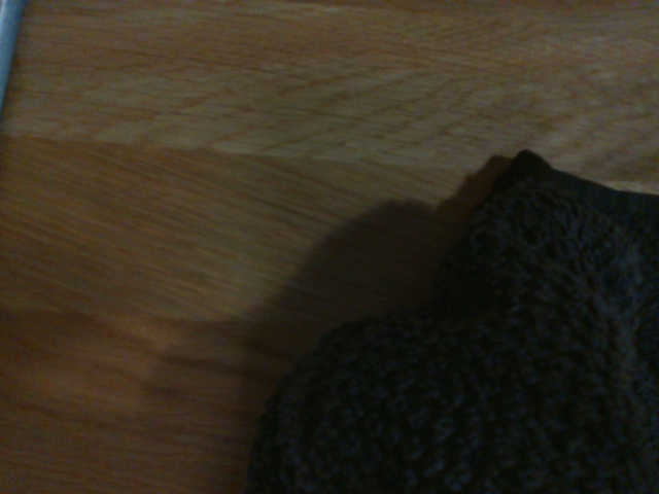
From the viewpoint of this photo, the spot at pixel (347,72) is 194 millimeters away.
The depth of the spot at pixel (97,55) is 191 millimeters.
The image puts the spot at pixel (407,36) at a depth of 197 millimeters.
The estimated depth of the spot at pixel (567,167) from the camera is 192 millimeters.
